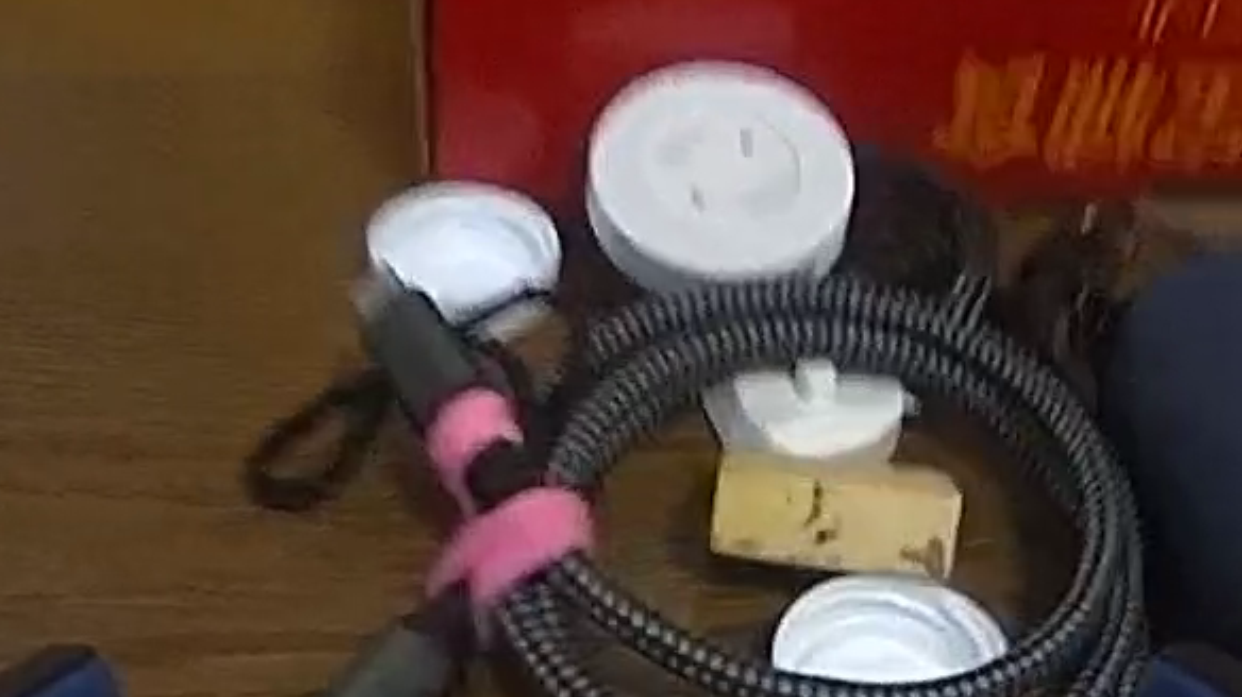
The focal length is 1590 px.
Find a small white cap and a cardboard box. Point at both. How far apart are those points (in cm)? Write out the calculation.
Small white cap: at (719, 177), depth ≈ 24.1 cm
Cardboard box: at (1145, 3), depth ≈ 26.0 cm
Difference in the image plane ≈ 8.1 cm
Depth difference = 26.0 − 24.1 = 1.9 cm
Straight-line distance = √(difference in the image plane² + depth difference²) = √(8.1² + 1.9²) = 8.3 cm
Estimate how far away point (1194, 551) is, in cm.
19.5
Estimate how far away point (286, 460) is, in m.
0.23
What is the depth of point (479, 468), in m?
0.20
